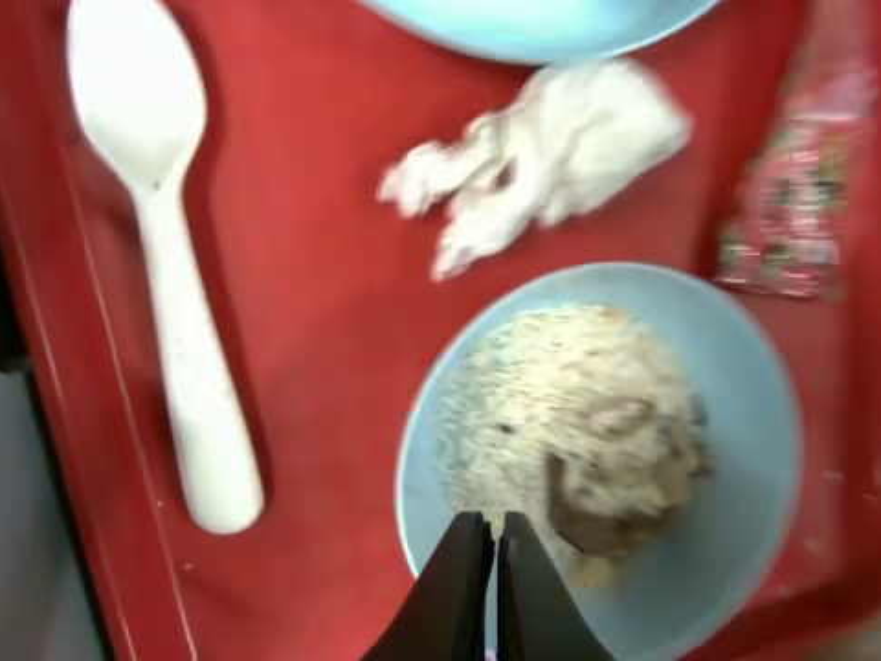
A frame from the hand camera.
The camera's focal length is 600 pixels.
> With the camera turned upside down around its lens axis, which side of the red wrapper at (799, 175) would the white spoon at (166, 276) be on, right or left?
right
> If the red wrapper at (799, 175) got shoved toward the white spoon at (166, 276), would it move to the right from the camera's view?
no
